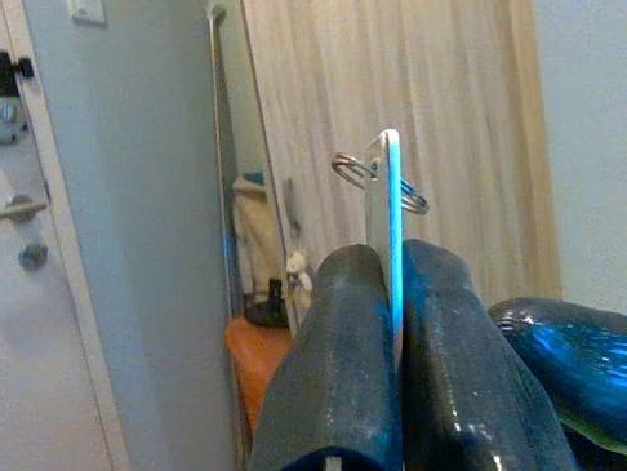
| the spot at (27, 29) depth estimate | 90.2cm |
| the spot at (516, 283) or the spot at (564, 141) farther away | the spot at (516, 283) |
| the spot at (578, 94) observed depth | 59.2cm |
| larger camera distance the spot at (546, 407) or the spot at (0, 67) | the spot at (0, 67) |
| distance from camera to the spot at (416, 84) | 82.9cm |
